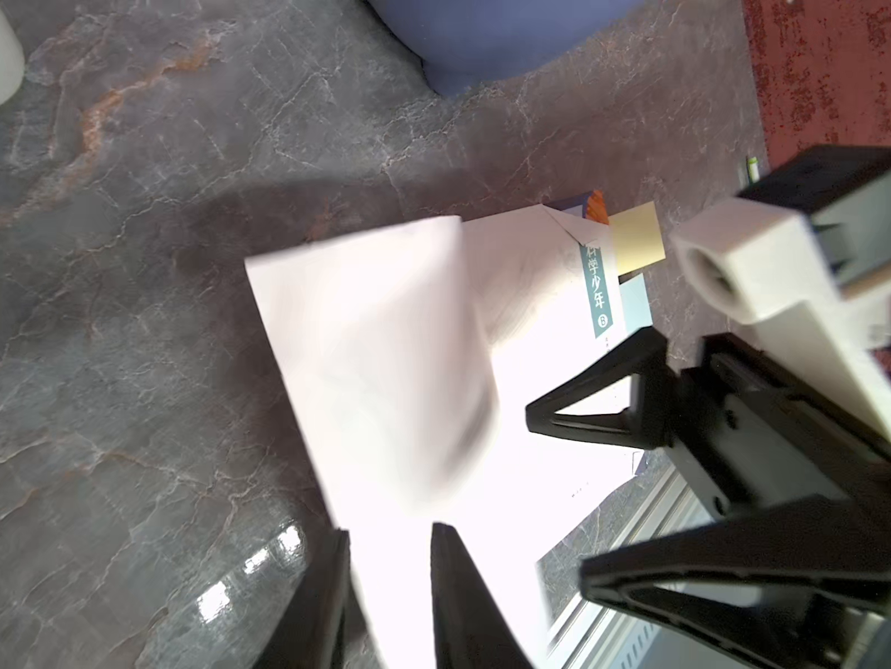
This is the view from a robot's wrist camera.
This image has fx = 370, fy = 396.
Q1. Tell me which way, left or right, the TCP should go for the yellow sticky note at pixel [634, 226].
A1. right

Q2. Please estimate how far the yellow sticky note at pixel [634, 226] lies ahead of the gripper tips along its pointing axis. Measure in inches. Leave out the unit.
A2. 11.5

